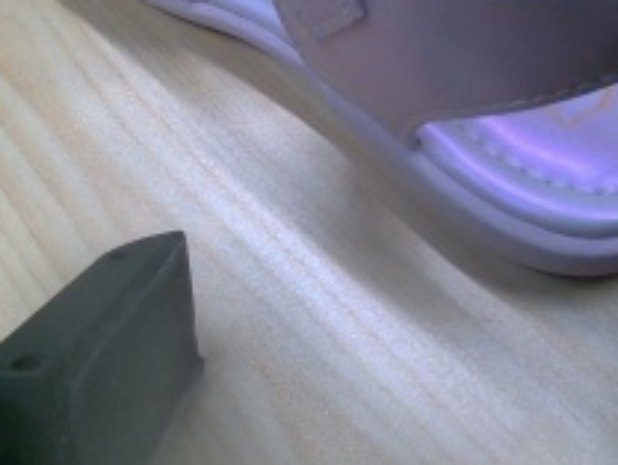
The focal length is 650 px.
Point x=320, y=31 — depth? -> Looks like 8.4 cm.
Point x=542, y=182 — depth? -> Looks like 9.6 cm.
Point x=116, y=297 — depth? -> Looks like 7.4 cm.
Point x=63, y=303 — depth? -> Looks like 7.4 cm.
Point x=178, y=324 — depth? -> Looks like 8.7 cm.
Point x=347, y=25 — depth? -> Looks like 8.1 cm.
